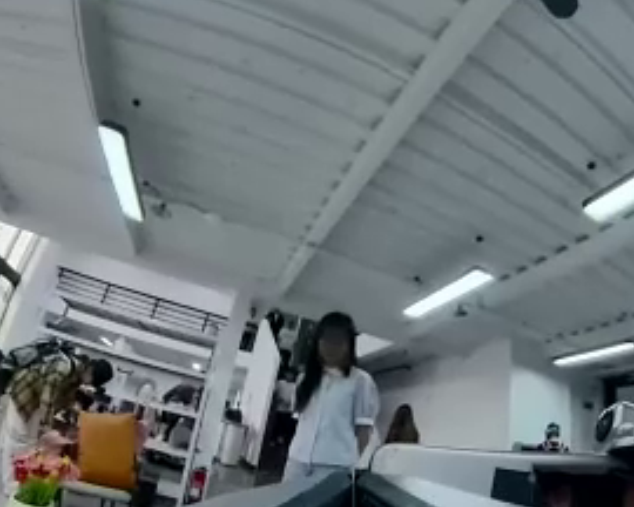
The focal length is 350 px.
So how far away from us is the spot at (x=616, y=167) in this picture (centimeters)?
Answer:
That's 199 cm.
So how far away from us is the spot at (x=57, y=200) in this picture (centimeters)?
Answer:
That's 385 cm.
So how far away from us is the spot at (x=444, y=266) in this picture (centimeters)?
Answer:
That's 359 cm.
So how far away from us is the spot at (x=224, y=264) in this picture (centimeters)?
Answer:
That's 463 cm.
So how far away from us is the spot at (x=548, y=261) in this picture (centimeters)?
Answer:
That's 297 cm.
